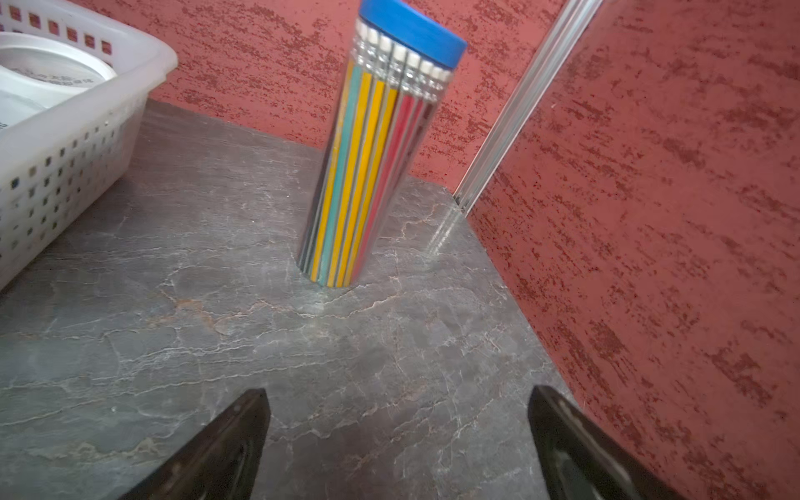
fingertips to the basket at <98, 117> along approach axis:
0.09 m
jaw alignment to the basket at <98, 117>:
0.15 m to the left, then 0.08 m up
